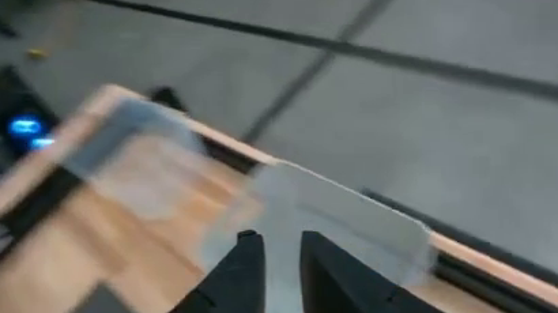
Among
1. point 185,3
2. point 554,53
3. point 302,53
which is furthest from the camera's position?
point 185,3

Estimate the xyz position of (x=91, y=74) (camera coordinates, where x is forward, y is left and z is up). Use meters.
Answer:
(2.846, 1.229, 0.539)

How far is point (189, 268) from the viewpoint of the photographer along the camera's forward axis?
51.8 centimetres

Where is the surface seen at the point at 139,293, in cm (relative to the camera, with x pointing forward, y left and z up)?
(51.7, 16.9, -16.5)

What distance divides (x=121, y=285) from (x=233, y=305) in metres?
0.521

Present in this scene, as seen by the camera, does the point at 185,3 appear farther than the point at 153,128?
Yes

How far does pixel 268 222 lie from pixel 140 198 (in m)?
0.218

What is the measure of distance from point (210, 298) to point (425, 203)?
147.8 centimetres

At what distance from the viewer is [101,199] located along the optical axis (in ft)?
2.146

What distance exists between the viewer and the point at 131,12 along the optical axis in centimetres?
326.8

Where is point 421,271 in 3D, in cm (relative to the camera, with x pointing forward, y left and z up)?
(35.4, -11.2, -9.1)

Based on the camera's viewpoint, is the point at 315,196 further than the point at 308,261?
Yes

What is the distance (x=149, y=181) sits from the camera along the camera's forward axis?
2.104ft

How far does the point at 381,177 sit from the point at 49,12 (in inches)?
142.56

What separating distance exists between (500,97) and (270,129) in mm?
883

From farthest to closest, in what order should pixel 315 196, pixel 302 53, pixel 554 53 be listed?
pixel 302 53 > pixel 554 53 > pixel 315 196

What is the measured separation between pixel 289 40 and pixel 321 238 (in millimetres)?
2336

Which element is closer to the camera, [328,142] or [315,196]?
[315,196]

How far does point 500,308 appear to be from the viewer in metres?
0.388

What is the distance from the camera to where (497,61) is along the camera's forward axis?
70.11 inches

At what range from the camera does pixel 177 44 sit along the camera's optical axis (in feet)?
8.921

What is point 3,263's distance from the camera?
62.9 centimetres

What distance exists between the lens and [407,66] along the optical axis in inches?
75.83
